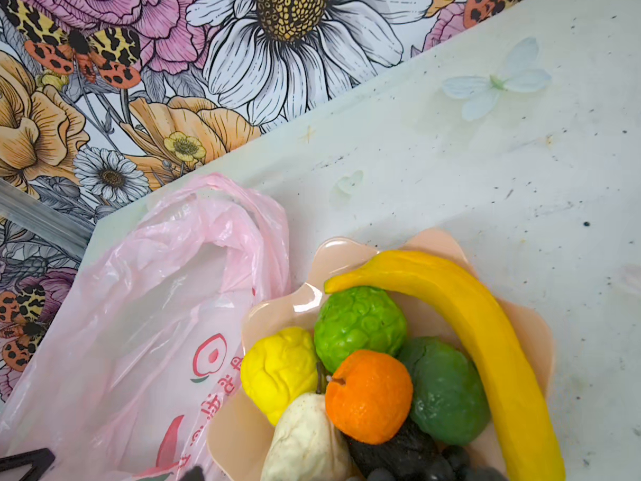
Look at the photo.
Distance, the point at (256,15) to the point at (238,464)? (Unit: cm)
My estimate is 47.9 cm.
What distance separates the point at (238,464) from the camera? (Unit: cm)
Close to 26.6 cm.
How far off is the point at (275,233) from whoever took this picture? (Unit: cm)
Approximately 38.0 cm.
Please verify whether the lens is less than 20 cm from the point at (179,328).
no
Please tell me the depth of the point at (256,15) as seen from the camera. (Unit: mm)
It's about 487 mm away.
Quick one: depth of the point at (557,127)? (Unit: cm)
It's 33.6 cm away.
